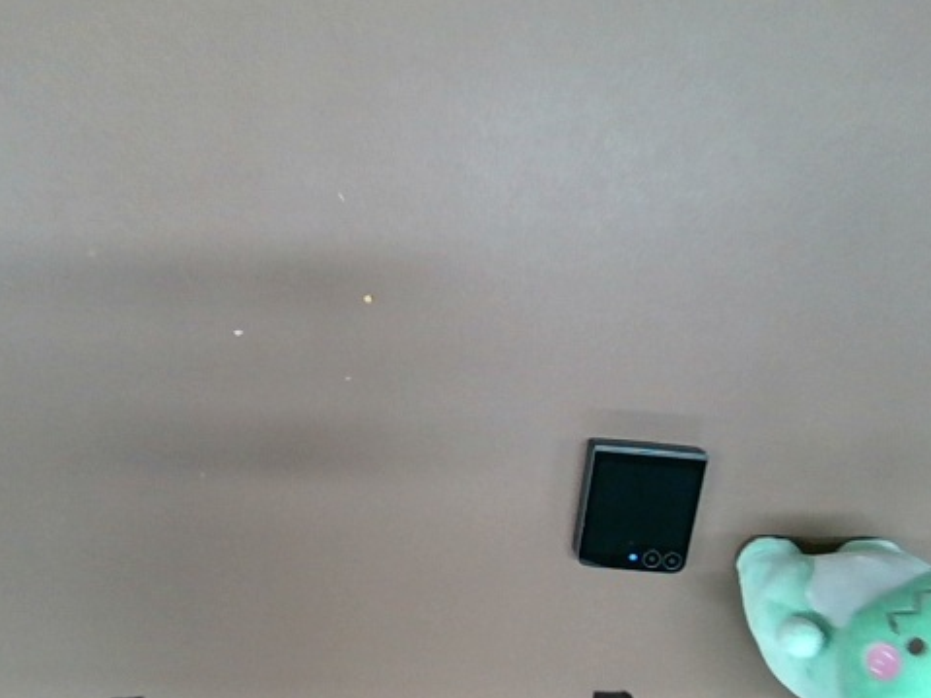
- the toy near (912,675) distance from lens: 13.5 inches
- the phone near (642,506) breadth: 2.9 inches
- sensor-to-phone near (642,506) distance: 18.6 inches
